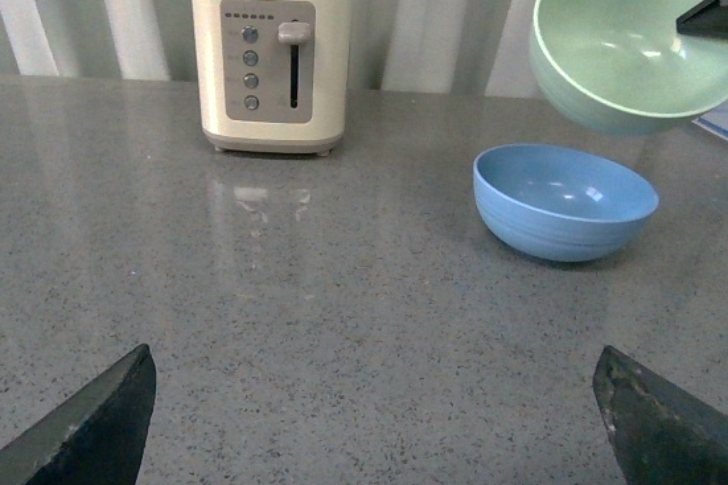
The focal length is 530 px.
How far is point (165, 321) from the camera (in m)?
0.33
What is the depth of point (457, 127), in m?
0.67
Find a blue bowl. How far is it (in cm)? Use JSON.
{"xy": [575, 192], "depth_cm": 45.0}
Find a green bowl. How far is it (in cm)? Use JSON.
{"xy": [616, 68], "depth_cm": 40.1}
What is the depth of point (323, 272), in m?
0.38
